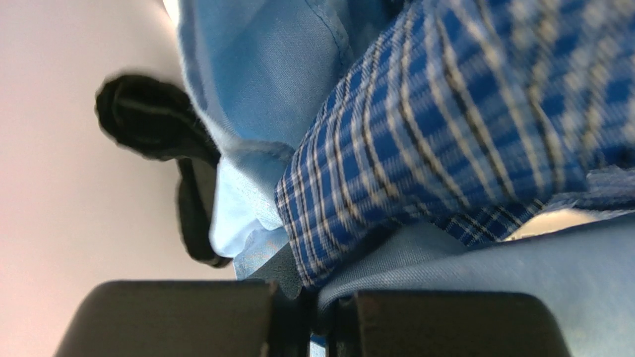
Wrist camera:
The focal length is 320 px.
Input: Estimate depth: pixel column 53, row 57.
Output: 27.1 cm
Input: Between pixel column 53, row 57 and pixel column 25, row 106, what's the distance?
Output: 4.7 cm
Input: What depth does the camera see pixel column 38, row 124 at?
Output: 27.1 cm
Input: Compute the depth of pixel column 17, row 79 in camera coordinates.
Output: 26.2 cm
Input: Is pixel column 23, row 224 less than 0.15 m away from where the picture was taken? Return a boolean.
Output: false
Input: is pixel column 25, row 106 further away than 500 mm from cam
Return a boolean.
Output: false
